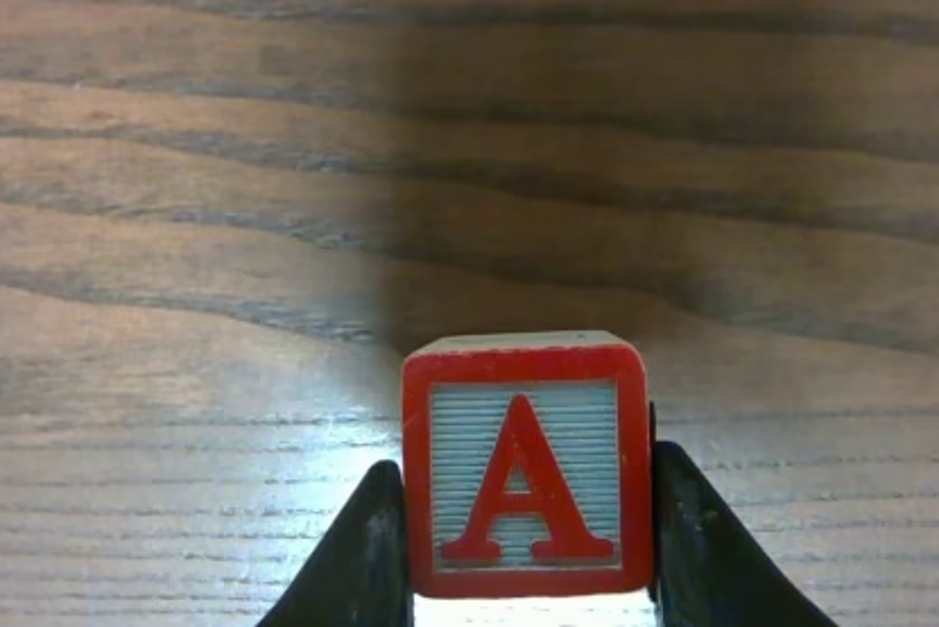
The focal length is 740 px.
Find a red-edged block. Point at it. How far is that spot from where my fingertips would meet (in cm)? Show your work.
Where the fingertips would meet: pixel (504, 524), depth ≈ 9.5 cm
Red-edged block: pixel (526, 404), depth ≈ 8.9 cm
Ahead = object depth − fingertip depth = 8.9 − 9.5 = -0.6 cm
Right of the fingertips ≈ 0.3 cm
Down from the fingertips ≈ -1.7 cm
Distance = √(ahead² + right² + down²) = √((-0.6)² + 0.3² + (-1.7)²) = 1.8 cm
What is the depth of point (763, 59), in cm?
11.2
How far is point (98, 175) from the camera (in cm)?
11.9
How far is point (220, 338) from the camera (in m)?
0.121
